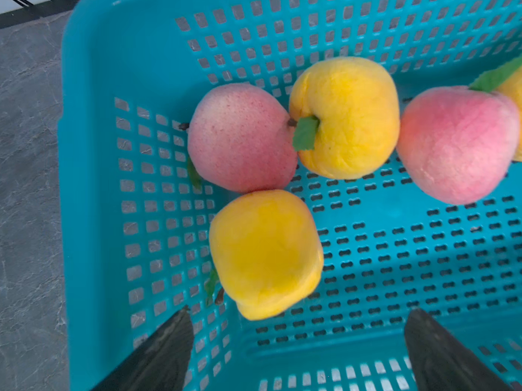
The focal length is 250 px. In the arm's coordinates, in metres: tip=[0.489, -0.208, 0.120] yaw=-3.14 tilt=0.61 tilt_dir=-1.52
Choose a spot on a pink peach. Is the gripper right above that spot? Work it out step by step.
Pink peach: at (458, 141)
Going straight down, the gripper lands at: (301, 285)
Gap right in the image ≈ 0.089 m
Gap up in the image ≈ 0.076 m
Image right, in the arm's axes = (cos(yaw), sin(yaw)) = (cos(-3.14), sin(-3.14)) = (-1.000, -0.002)
Image up, in the arm's axes = (-sin(yaw), cos(yaw)) = (0.002, -1.000)
Move = gap right * image right + gap up * image up = 0.089 * (-1.000, -0.002) + 0.076 * (0.002, -1.000) = (-0.089, -0.076) m
Goal = tip + move = (0.489, -0.208) + (-0.089, -0.076) = (0.400, -0.284) m
Distance to move = sqrt((-0.089)^2 + (-0.076)^2) = 0.117 m
Lined up (within 0.02 m)? 0.117 >= 0.02, so no
